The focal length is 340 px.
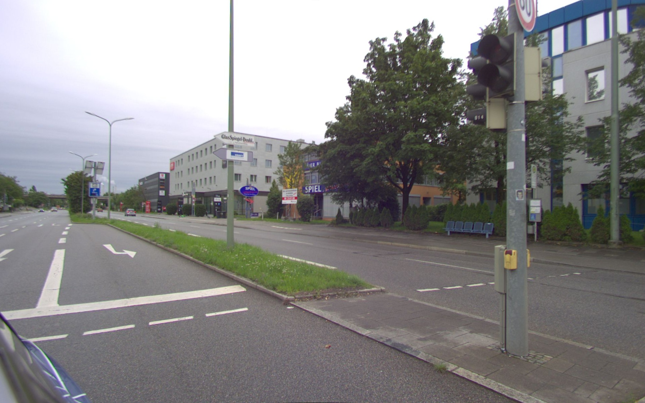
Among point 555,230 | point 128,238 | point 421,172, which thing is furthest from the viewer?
point 421,172

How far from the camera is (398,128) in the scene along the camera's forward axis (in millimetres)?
21941

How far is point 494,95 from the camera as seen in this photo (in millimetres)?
3571

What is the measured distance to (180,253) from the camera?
34.0 feet

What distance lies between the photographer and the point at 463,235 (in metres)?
18.7

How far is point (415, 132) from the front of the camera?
2091 centimetres

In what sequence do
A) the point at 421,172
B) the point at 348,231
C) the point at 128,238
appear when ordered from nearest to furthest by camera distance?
the point at 128,238 → the point at 421,172 → the point at 348,231

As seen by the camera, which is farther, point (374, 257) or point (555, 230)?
point (555, 230)

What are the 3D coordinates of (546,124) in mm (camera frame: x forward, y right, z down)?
(15203, 10374, -3336)

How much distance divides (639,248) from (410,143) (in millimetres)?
10299

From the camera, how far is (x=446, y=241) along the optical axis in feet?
55.4

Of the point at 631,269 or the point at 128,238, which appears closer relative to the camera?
the point at 631,269

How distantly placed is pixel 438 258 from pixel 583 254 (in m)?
5.45

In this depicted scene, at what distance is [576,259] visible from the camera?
36.4 ft

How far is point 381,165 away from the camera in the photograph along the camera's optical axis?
22.1 m

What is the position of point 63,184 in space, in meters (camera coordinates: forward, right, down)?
(61.57, -46.56, -2.88)

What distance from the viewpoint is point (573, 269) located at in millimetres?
9668

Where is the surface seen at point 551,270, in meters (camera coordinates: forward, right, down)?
(9.39, 6.56, 1.90)

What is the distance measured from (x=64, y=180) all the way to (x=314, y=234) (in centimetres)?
6159

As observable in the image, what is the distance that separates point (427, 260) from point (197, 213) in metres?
56.1

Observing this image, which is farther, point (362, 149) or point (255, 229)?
point (255, 229)

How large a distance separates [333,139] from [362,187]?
16.9 feet

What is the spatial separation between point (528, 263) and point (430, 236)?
8.73 m
